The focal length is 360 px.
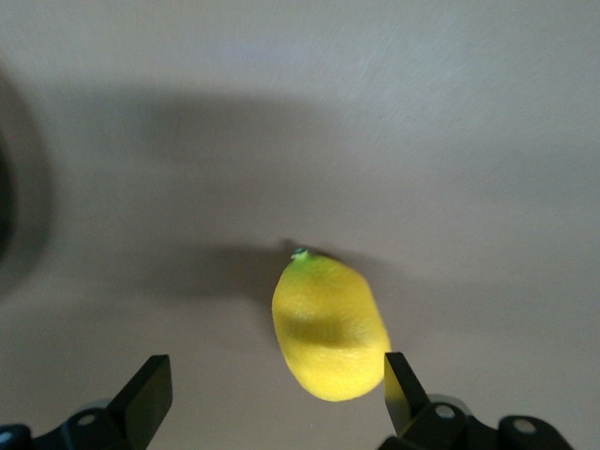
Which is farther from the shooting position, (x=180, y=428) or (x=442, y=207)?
(x=180, y=428)

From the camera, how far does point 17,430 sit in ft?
0.32

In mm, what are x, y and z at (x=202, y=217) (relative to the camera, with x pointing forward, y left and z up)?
(217, 60, 5)

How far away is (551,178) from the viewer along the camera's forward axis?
207 millimetres

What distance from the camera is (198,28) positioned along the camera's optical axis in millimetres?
182

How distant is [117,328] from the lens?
245mm

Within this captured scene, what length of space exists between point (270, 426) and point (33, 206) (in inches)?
8.71

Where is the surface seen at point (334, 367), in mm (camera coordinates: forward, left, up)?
(177, -16, -69)

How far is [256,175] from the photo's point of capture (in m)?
0.21

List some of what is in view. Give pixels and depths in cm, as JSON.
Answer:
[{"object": "lemon", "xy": [330, 328], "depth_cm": 17.6}]

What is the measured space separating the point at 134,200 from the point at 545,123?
0.776 feet

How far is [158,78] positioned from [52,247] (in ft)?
0.42

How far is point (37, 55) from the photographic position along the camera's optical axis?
18.7cm

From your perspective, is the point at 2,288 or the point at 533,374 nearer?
the point at 2,288

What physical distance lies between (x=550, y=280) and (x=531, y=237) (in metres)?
0.04

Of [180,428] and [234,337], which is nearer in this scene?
[234,337]

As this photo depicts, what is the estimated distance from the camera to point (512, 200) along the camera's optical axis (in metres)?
0.21

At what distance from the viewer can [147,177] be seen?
0.21 meters
